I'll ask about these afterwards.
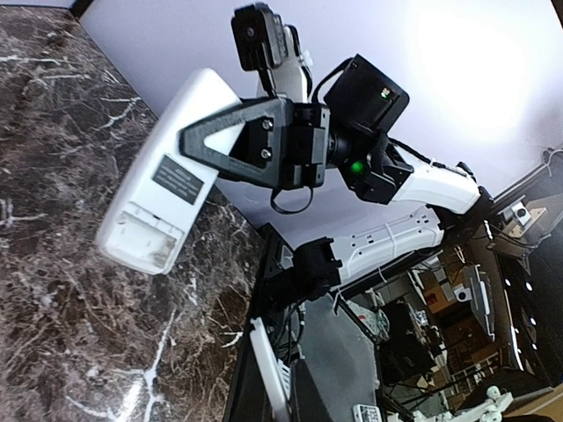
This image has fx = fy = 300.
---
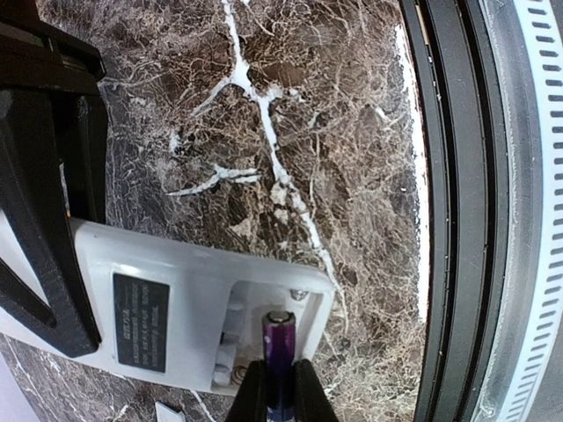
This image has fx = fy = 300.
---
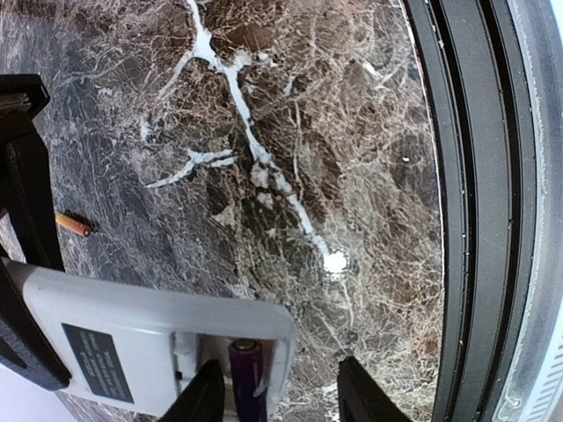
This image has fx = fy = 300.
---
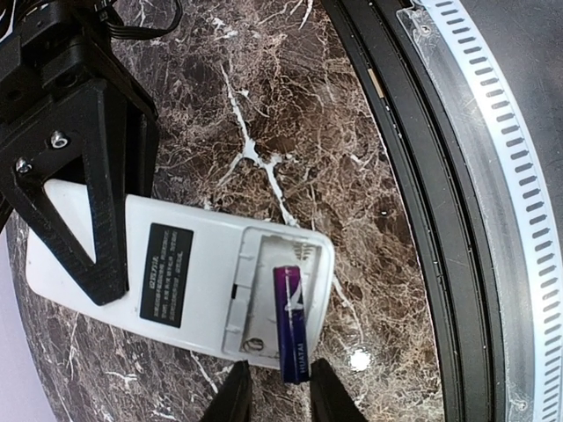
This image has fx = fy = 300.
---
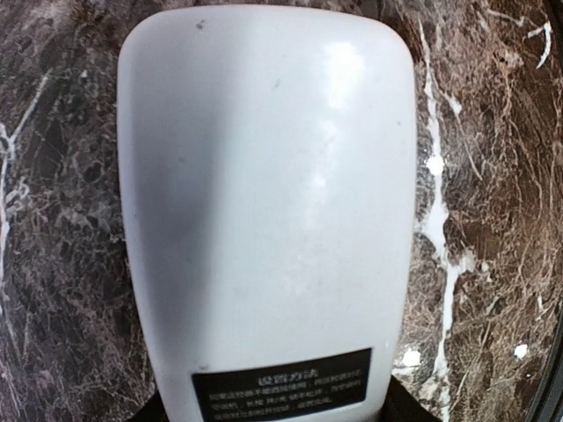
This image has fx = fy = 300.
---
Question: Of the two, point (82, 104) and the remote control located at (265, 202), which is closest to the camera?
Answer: the remote control located at (265, 202)

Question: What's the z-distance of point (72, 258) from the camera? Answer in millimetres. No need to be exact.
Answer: 118 millimetres

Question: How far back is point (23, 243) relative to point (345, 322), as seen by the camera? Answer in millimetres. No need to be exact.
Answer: 64 millimetres

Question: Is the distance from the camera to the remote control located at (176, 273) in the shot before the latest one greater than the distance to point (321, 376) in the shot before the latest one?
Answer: yes

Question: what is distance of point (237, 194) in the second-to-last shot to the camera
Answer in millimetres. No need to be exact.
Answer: 270 millimetres

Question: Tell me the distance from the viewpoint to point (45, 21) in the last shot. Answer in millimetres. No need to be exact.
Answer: 118 millimetres

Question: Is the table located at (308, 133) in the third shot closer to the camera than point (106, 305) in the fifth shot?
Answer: no

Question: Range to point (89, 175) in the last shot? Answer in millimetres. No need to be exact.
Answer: 118 millimetres

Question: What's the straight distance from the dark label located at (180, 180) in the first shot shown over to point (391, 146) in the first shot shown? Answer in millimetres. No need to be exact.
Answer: 269 millimetres

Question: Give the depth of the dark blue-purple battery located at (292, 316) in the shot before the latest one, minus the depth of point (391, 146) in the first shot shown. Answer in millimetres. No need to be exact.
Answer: -247 millimetres

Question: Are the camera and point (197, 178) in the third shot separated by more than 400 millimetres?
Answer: no

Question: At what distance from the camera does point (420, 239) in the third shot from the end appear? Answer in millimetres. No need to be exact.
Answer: 153 millimetres

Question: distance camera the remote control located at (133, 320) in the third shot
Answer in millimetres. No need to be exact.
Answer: 68 millimetres

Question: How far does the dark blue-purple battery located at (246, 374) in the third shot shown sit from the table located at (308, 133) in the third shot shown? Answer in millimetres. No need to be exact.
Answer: 118 millimetres

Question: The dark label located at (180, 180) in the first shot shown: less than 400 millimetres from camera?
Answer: yes

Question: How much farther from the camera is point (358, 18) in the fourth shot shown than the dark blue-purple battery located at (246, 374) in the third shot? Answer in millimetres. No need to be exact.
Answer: 154 millimetres

